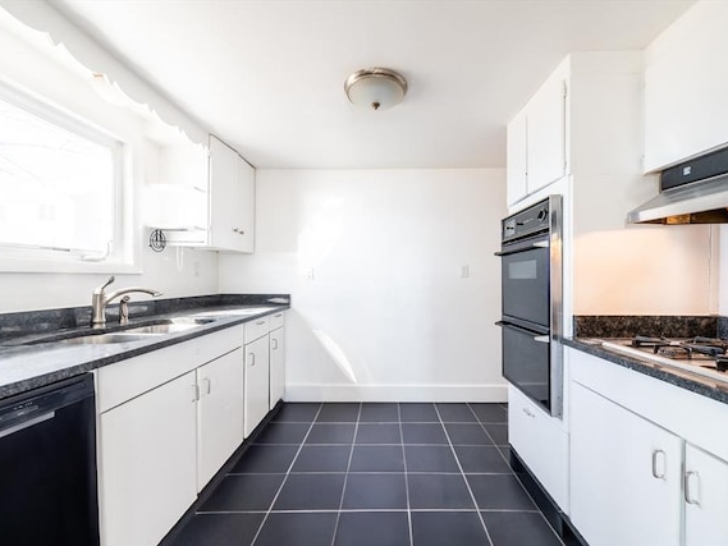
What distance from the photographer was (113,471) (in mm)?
1141

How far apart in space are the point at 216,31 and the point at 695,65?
1840 millimetres

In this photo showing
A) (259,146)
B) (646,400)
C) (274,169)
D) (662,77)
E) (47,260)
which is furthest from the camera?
(274,169)

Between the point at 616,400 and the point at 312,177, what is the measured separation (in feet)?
9.09

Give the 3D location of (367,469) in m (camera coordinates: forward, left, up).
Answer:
(2.03, -0.03, -1.18)

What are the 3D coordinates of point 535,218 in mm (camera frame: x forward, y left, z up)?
(1667, -860, 275)

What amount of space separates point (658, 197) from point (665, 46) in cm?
62

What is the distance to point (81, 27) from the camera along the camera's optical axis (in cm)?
139

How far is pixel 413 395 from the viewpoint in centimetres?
309

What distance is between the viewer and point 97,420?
1083mm

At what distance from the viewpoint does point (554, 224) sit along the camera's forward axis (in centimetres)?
153

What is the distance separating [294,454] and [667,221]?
93.1 inches

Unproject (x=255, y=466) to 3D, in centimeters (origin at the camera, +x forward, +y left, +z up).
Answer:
(210, 66, -118)

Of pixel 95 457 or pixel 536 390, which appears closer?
pixel 95 457

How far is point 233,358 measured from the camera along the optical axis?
6.80 feet

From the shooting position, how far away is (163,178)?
2421mm

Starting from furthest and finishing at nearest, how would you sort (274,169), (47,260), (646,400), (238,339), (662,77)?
(274,169), (238,339), (47,260), (662,77), (646,400)

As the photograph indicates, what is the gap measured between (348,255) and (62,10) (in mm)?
2254

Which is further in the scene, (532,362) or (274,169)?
(274,169)

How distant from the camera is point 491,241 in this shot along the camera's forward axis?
3067 millimetres

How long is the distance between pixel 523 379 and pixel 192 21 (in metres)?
2.24

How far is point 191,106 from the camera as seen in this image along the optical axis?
6.71 feet

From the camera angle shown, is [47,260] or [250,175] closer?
[47,260]
